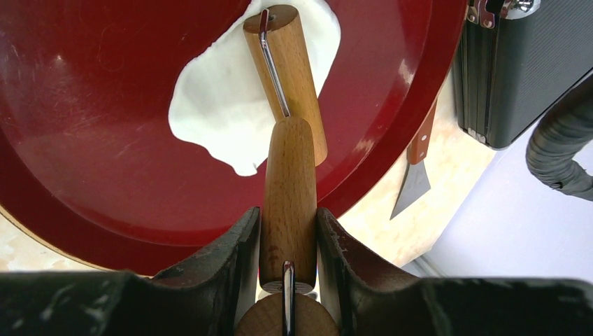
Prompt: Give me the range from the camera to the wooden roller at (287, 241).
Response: The depth is 12.0 centimetres.

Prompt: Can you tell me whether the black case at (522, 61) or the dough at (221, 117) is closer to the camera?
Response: The dough is closer to the camera.

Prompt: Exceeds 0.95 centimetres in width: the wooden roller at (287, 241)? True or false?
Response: true

